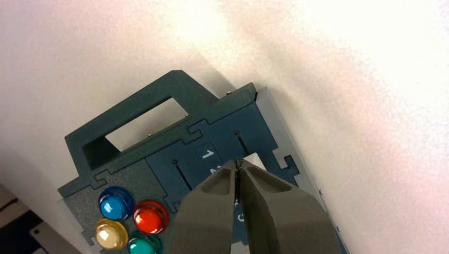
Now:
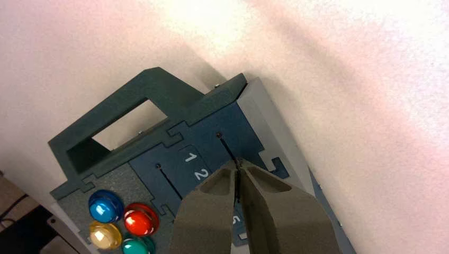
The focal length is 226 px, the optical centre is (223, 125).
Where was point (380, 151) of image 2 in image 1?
[375, 159]
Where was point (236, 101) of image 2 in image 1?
[255, 102]
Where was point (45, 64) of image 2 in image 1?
[58, 66]
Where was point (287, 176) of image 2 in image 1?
[298, 173]
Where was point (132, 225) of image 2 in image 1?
[141, 222]
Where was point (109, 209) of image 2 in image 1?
[120, 206]
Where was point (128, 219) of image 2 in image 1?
[138, 217]
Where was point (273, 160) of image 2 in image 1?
[285, 157]
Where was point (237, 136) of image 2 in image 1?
[253, 134]
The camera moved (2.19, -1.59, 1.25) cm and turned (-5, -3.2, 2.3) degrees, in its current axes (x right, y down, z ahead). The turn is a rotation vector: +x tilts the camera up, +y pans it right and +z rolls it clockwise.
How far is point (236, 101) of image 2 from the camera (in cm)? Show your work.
Match in image 1: (255, 102)
Lens distortion: small
Corrected for the turn = (255, 102) rotated by (5, 3.2, -2.3) degrees = (267, 80)
Shift in x = 267 − 236 = 31 px
Pixels from centre = 267 − 223 = 44 px
Depth = (focal length × move right − pixels from centre × move ahead) ÷ shift = (226 × 2.19 − 44 × 1.25) ÷ 31 = (494.94 − 55) ÷ 31 = 439.94 ÷ 31 = 14.2 cm
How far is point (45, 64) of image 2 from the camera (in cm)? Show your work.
Match in image 1: (58, 66)
Lens distortion: small
Corrected for the turn = (58, 66) rotated by (5, 3.2, -2.3) degrees = (70, 54)
Shift in x = 70 − 45 = 25 px
Pixels from centre = 70 − 223 = -153 px
Depth = (focal length × move right − pixels from centre × move ahead) ÷ shift = (226 × 2.19 − (-153) × 1.25) ÷ 25 = (494.94 − (-191.25)) ÷ 25 = 686.19 ÷ 25 = 27.4 cm
